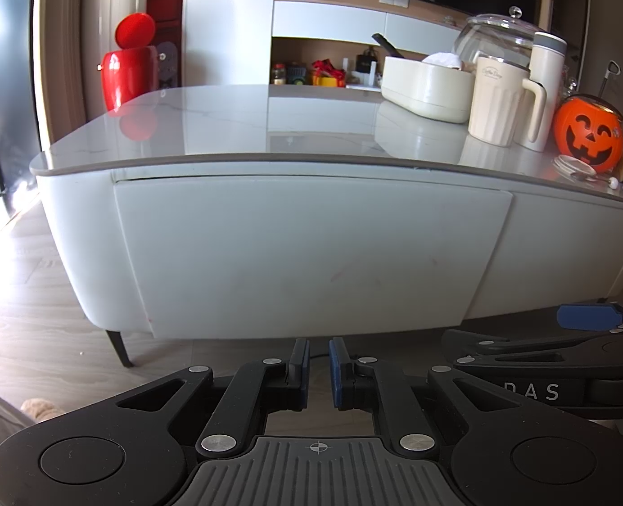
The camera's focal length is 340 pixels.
<question>Tell me the distance between the camera and the point at column 445, row 227. Use centimetres.</question>
<answer>37.3</answer>
<question>How far away does the point at column 558, row 258 sit from the point where this was shot? Use centimetres.</question>
<answer>44.2</answer>
<question>Please compare the point at column 205, row 293 and the point at column 110, row 386 and say which is nearer to the camera.</question>
<answer>point at column 205, row 293</answer>
<question>What distance is the point at column 191, row 196 from the camera at? Use centimetres.</question>
<answer>31.4</answer>
<question>i need the depth for the point at column 45, row 284
Use centimetres.</question>
<answer>69.0</answer>
